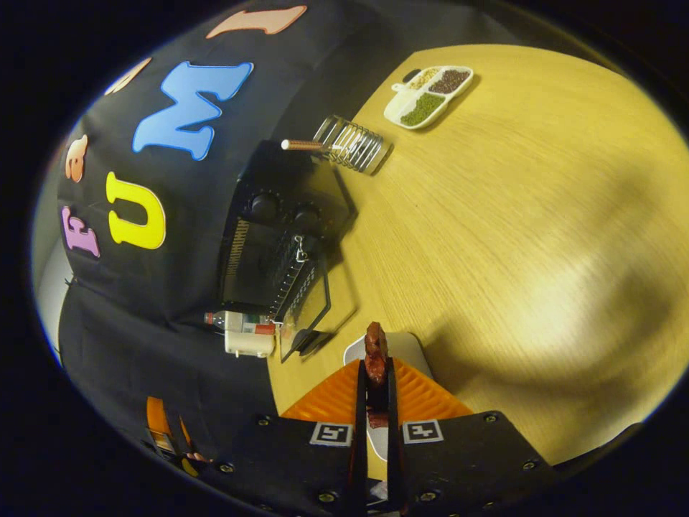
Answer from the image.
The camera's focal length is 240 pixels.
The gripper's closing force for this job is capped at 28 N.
Could you check which is nearer to the camera, the food at (376, 355) or the white tray at (406, 347)?

food

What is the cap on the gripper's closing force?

28 N

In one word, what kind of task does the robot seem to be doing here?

Cooking

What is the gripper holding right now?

A reddish-brown, meat-like piece

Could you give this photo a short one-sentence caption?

A gripper with orange fingers works over a wooden table with a small black oven, a divided white dish and colorful letters on a black backdrop.

